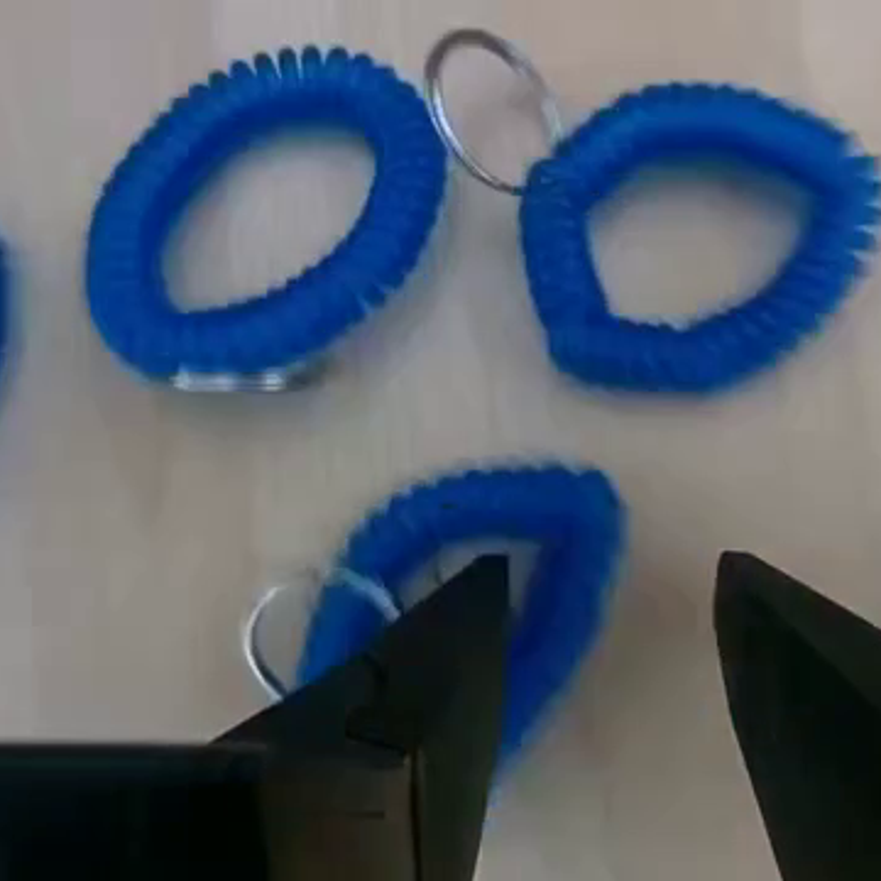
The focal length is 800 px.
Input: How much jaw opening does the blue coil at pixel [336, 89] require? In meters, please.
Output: 0.05 m
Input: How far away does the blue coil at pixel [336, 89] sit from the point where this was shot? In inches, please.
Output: 4 in
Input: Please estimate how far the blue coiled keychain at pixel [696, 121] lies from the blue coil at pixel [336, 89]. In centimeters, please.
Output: 5 cm
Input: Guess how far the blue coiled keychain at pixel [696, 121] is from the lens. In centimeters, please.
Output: 11 cm
